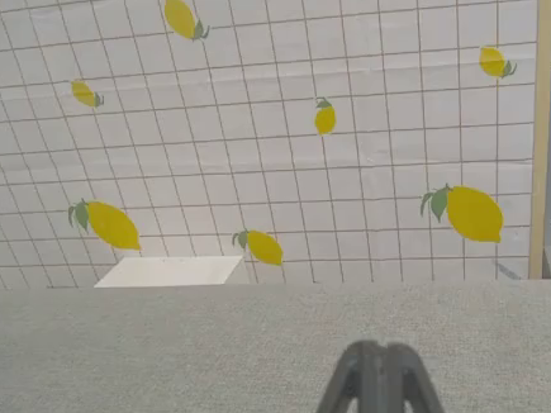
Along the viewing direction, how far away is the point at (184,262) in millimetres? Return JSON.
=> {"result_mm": 1062}
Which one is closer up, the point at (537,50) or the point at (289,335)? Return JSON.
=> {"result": "point at (289,335)"}
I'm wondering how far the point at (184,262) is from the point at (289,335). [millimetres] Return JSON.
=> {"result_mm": 694}
